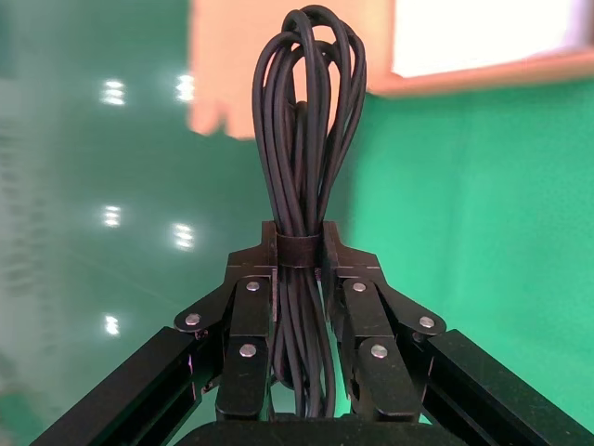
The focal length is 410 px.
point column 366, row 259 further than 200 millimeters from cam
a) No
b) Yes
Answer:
a
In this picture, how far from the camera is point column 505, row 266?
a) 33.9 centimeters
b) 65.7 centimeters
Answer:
a
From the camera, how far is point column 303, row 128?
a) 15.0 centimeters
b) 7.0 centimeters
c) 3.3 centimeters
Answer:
a
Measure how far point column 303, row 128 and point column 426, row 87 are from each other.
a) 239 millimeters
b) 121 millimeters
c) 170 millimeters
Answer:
a
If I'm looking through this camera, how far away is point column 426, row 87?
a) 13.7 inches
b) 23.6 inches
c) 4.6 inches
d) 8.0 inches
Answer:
a
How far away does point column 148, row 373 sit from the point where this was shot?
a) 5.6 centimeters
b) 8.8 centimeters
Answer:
b
